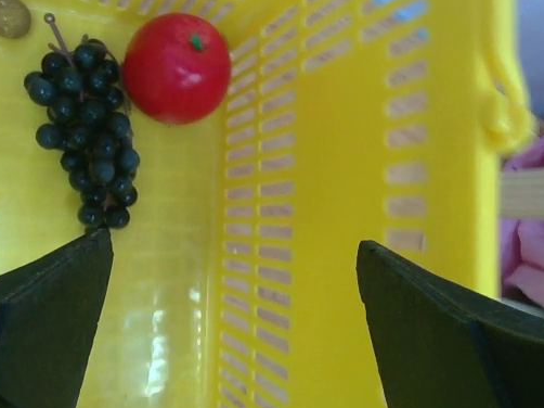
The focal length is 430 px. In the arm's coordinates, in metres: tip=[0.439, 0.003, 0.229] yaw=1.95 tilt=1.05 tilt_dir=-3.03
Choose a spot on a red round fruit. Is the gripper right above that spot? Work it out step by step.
Red round fruit: at (176, 72)
Spot straight below the gripper: (124, 242)
Gap right in the image ≈ 0.015 m
Gap up in the image ≈ 0.117 m
Image right, in the arm's axes = (cos(yaw), sin(yaw)) = (cos(1.95), sin(1.95)) = (-0.370, 0.929)
Image up, in the arm's axes = (-sin(yaw), cos(yaw)) = (-0.929, -0.370)
Move = gap right * image right + gap up * image up = 0.015 * (-0.370, 0.929) + 0.117 * (-0.929, -0.370) = (-0.114, -0.029) m
Target = tip + move = (0.439, 0.003) + (-0.114, -0.029) = (0.325, -0.026) m
Length of the move = sqrt((-0.114)^2 + (-0.029)^2) = 0.118 m
Lined up (within 0.02 m)? 0.118 >= 0.02, so no
